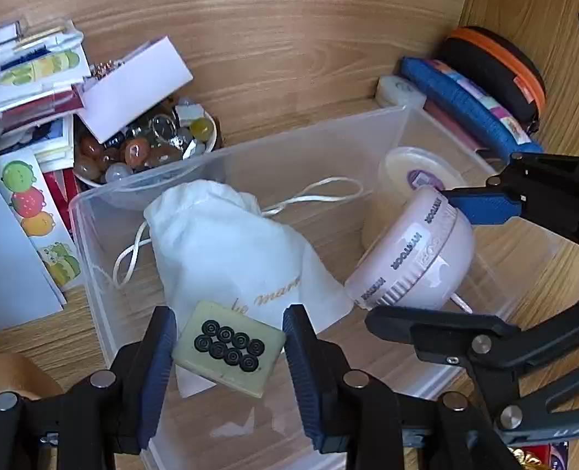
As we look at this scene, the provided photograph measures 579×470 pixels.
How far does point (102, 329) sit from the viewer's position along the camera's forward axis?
0.107 metres

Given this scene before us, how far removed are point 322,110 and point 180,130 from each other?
197 millimetres

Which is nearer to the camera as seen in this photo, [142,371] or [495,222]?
[142,371]

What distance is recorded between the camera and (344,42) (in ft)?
1.023

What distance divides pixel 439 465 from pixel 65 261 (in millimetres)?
200

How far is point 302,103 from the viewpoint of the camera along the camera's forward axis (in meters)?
0.340

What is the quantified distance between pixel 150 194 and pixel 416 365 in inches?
7.27

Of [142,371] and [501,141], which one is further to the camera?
[501,141]

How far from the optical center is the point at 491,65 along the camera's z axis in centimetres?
31.1

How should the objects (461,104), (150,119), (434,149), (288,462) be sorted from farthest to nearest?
(461,104) > (434,149) > (150,119) > (288,462)

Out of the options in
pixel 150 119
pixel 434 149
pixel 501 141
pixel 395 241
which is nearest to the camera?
pixel 395 241

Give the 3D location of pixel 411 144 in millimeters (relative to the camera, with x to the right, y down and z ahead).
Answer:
(102, -72, 257)

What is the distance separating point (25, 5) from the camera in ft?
0.422

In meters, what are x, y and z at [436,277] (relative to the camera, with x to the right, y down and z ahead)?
(0.056, 0.016, 0.118)

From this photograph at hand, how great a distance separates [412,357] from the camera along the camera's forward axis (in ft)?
0.633

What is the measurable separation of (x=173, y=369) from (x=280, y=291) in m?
0.071

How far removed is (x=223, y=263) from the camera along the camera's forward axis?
0.491 feet

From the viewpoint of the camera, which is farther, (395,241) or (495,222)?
(495,222)

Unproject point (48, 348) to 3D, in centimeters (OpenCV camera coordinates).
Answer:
(-14.1, 7.0, 15.6)

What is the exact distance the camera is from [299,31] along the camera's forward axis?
27.5cm

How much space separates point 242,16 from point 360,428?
0.283 meters

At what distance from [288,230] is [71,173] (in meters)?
0.133

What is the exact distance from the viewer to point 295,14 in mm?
259
